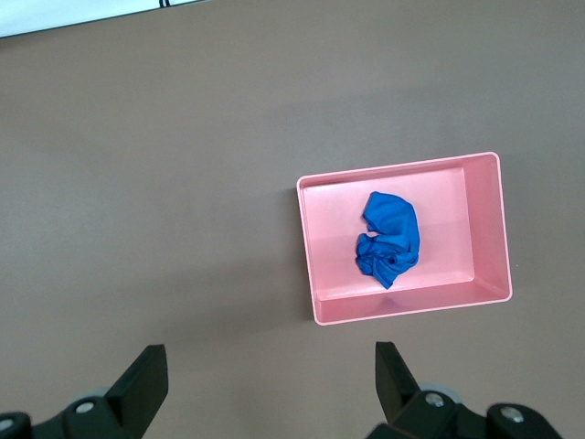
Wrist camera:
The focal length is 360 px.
Let me know the depth of the spot at (74,345).
(a) 34.8 centimeters (b) 133.7 centimeters (c) 17.8 centimeters (d) 68.2 centimeters
Answer: d
Please report the distance between the lens and the spot at (443,105).
(a) 64.4 centimeters (b) 38.0 centimeters
Answer: a
What is the true 3D distance from the spot at (111,342) to the spot at (69,196)?
(a) 59.0 centimeters (b) 41.5 centimeters (c) 29.2 centimeters
Answer: c
How distant is the spot at (297,155) from the spot at (525,187)?
(a) 42.7 centimeters (b) 28.4 centimeters
Answer: a
What's the depth to the spot at (525,187)?
(a) 33.9 centimeters (b) 65.2 centimeters
Answer: b
